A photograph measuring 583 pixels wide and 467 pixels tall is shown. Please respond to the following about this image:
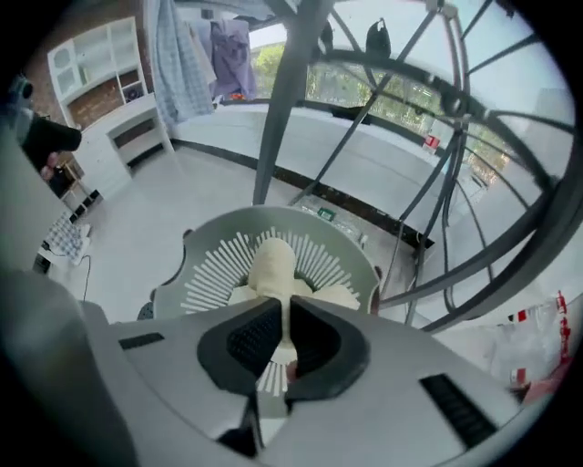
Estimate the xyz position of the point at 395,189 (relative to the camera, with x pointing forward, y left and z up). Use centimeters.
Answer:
(47.1, -43.2, 16.9)

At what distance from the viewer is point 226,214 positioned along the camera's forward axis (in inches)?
9.80

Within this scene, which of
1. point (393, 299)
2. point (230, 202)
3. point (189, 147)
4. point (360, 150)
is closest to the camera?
point (393, 299)

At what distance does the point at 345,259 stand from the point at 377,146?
0.46 metres

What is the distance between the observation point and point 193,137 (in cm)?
104.1

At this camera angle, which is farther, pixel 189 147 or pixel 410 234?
pixel 189 147

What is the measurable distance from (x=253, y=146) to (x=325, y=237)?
30.72 inches

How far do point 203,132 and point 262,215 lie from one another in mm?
1229

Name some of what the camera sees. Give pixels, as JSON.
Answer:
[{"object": "cream cloth", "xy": [271, 265]}, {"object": "laundry basket", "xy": [210, 275]}]

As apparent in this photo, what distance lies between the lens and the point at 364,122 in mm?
534

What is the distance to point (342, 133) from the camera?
18.16 inches

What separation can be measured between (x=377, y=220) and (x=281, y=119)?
2.185 ft

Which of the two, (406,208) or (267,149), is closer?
(267,149)

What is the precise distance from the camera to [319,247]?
0.28 metres

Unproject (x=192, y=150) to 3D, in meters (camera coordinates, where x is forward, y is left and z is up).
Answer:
(1.169, 1.033, 0.857)

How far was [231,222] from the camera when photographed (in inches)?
10.42

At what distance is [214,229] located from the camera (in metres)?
0.25

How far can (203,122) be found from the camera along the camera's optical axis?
2.731 ft
